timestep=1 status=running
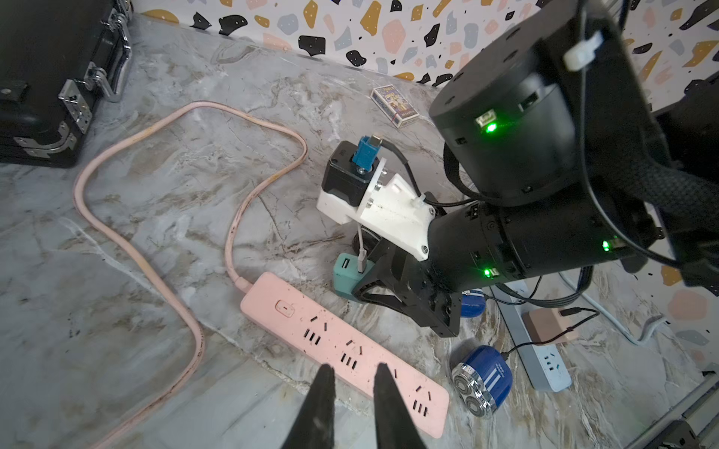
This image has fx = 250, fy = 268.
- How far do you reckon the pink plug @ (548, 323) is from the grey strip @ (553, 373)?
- 2.5 inches
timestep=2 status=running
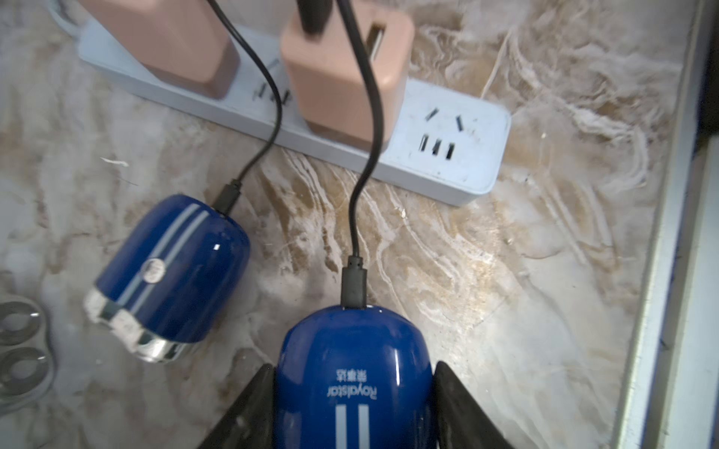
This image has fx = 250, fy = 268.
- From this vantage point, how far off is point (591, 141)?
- 5.6 inches
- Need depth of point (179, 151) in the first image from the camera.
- 12.0 inches
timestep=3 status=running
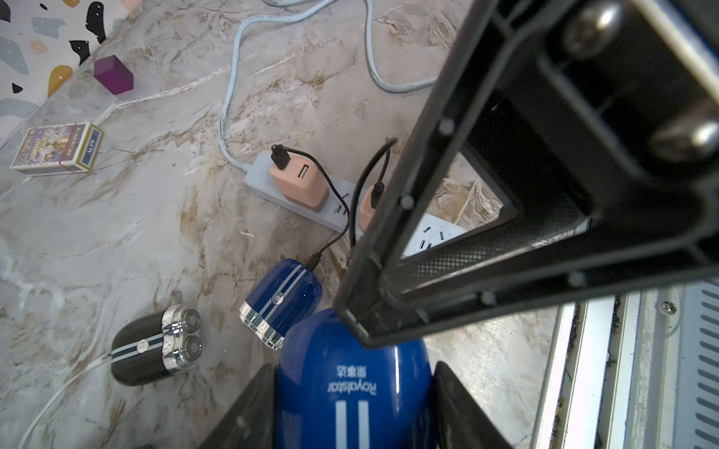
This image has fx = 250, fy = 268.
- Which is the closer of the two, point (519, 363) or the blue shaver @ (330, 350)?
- The blue shaver @ (330, 350)
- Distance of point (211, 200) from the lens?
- 11.4 inches
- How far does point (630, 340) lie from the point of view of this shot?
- 8.4 inches
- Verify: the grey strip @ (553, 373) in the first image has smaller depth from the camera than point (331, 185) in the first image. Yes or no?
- No
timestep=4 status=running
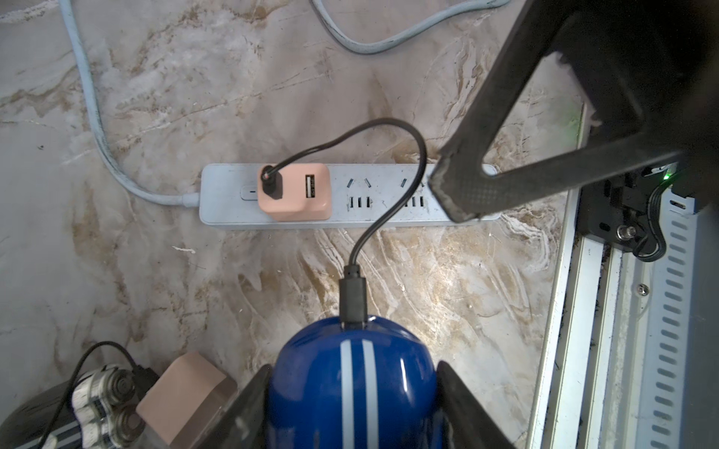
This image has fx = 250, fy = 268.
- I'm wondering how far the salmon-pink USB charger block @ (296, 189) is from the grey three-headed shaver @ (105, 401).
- 6.8 inches
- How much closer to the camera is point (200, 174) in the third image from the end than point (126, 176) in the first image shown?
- 4.8 inches
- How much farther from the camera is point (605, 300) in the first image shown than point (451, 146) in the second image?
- 14.1 inches
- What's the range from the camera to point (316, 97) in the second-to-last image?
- 12.9 inches
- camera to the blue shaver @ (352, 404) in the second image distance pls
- 2.7 inches
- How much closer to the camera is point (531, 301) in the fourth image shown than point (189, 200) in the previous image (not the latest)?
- 2.9 inches
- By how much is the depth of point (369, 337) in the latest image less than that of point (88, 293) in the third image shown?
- 7.5 inches
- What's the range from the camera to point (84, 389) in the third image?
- 9.2 inches
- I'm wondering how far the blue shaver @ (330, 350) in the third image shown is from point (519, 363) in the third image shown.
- 8.4 inches
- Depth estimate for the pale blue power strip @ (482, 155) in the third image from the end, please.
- 4.5 inches
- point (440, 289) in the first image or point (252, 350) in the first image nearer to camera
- Point (440, 289) in the first image
